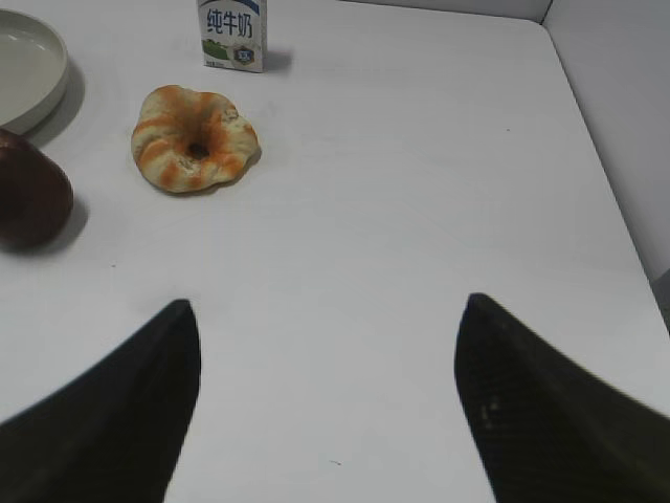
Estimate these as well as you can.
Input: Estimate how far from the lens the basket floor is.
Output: not visible
Input: What distance is the croissant from the camera at?
Output: 41.9cm
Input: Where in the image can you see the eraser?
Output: no eraser in view
Input: Give the pixel coordinates of the plate.
Output: (29, 66)
